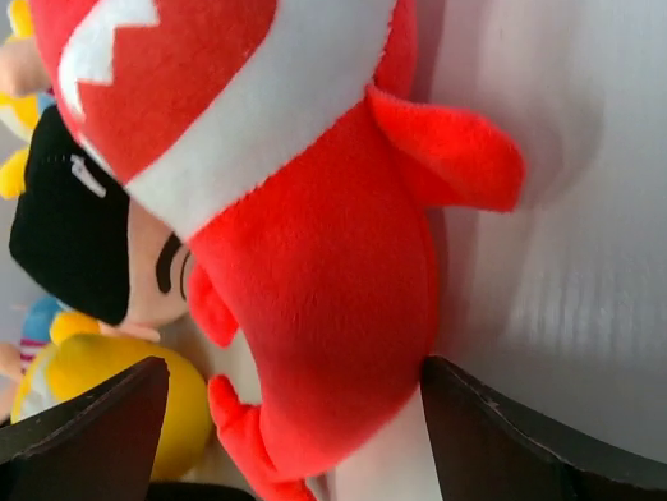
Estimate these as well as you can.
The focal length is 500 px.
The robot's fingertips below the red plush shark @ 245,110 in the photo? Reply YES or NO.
YES

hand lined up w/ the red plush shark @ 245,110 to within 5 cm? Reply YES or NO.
NO

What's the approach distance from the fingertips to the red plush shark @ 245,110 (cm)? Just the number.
2.7

